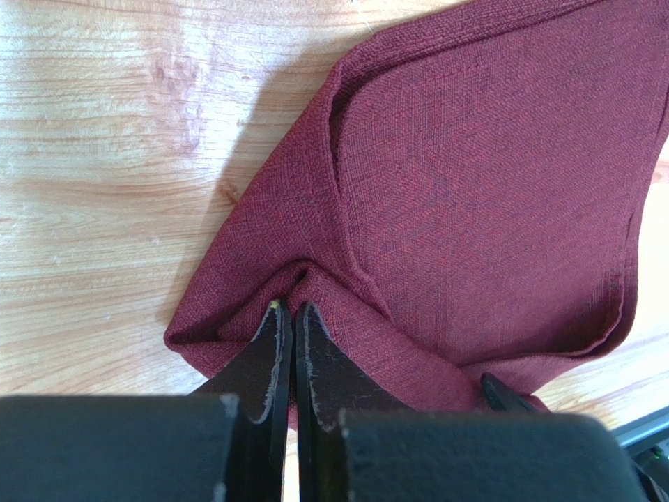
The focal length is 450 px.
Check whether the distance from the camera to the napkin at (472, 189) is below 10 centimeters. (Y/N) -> N
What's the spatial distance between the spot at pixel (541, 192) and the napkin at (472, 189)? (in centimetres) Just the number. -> 4.3
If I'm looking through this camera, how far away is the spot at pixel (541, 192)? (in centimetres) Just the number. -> 20.7
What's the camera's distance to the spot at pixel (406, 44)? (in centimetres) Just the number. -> 13.8
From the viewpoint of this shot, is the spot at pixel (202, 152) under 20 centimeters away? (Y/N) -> Y
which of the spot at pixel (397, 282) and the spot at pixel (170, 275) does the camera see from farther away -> spot at pixel (397, 282)
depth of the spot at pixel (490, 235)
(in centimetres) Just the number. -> 20.4
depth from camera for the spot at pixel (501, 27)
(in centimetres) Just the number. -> 15.3
